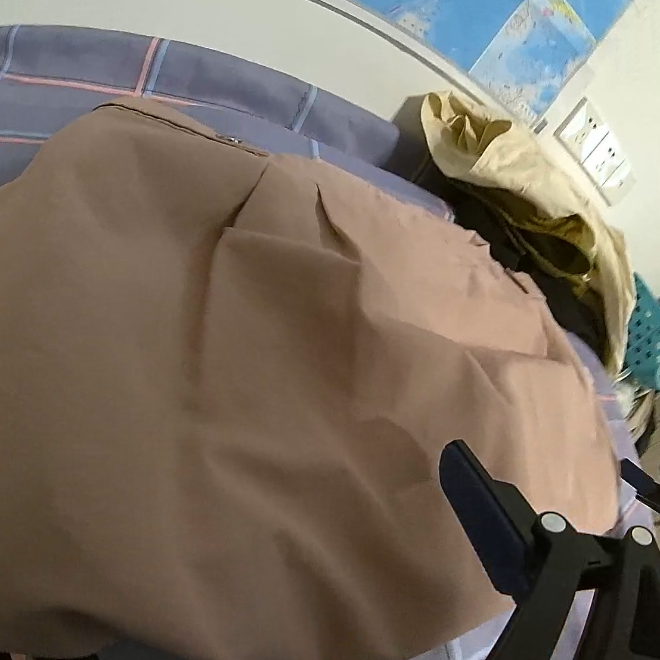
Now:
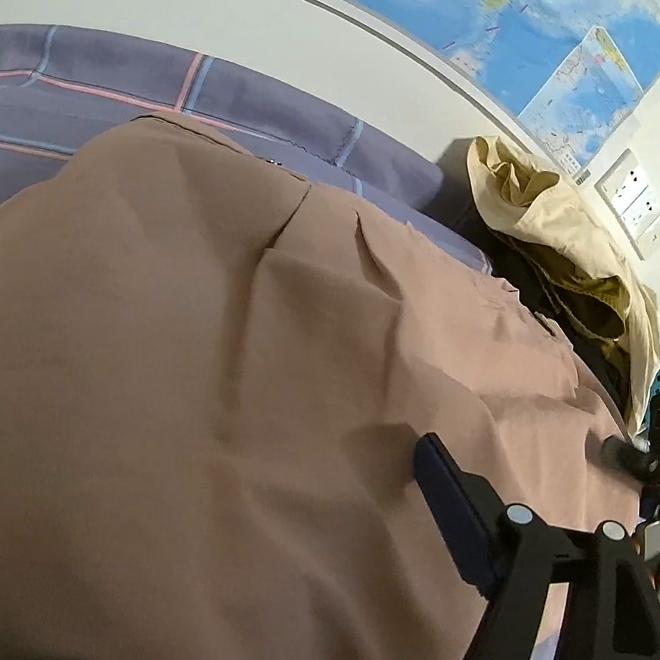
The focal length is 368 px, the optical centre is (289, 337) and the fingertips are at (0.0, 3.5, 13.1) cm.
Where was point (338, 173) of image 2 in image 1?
[295, 138]
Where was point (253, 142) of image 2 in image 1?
[212, 117]
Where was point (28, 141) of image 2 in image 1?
[2, 131]
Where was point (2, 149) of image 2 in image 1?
out of view
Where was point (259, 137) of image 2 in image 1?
[217, 110]
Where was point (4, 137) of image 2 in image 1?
out of view
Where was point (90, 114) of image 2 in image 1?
[57, 103]
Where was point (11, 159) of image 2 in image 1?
out of view
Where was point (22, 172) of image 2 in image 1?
out of view
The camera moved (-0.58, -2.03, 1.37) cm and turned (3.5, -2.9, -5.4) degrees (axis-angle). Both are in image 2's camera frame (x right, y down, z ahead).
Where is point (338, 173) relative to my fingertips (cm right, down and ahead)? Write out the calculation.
Same point in image 1: (295, 138)
Lens distortion: too large to triangulate
Estimated depth ≈ 30.3 cm
Right of the camera ≈ 4.4 cm
Down from the camera ≈ -14.7 cm
From the fingertips = (right, down, depth) - fingertips = (4.4, -14.7, 30.3) - (0.0, 3.5, 13.1) = (4.4, -18.2, 17.2) cm
Between the fingers? no
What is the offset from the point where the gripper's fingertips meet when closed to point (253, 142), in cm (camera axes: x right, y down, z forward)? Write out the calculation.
Same point in image 1: (212, 117)
Lens distortion: too large to triangulate
Estimated depth ≈ 27.7 cm
Right of the camera ≈ -3.0 cm
Down from the camera ≈ -16.3 cm
From the fingertips = (right, down, depth) - fingertips = (-3.0, -16.3, 27.7) - (0.0, 3.5, 13.1) = (-3.0, -19.8, 14.6) cm
Between the fingers? no
